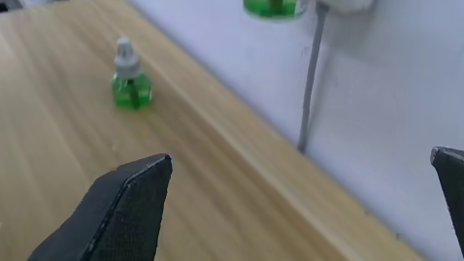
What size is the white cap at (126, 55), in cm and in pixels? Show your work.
Real span ≈ 4.5 cm
Edge pixels: (125, 37), (129, 78)
Span in the image = √((129 - 125)² + (78 - 37)²) = 41 px
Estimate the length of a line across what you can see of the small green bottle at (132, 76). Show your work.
Real span ≈ 6.9 cm
Edge pixels: (132, 46), (132, 109)
Span in the image = 109 - 46 = 63 px
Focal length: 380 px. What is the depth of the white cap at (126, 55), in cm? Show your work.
Distance from the camera = focal length × real span / span in the image = 380 × 4.5 / 41 = 41.7 cm
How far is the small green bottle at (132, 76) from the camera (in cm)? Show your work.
Distance from the camera = focal length × real span / span in the image = 380 × 6.9 / 63 = 41.6 cm
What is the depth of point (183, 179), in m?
0.345
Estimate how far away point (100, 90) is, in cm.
43.2
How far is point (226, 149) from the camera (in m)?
0.378
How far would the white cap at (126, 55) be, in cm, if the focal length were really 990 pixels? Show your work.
Distance from the camera = focal length × real span / span in the image = 990 × 4.5 / 41 = 108.7 cm
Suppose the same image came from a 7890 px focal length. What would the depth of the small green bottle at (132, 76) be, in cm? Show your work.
Distance from the camera = focal length × real span / span in the image = 7890 × 6.9 / 63 = 864.1 cm
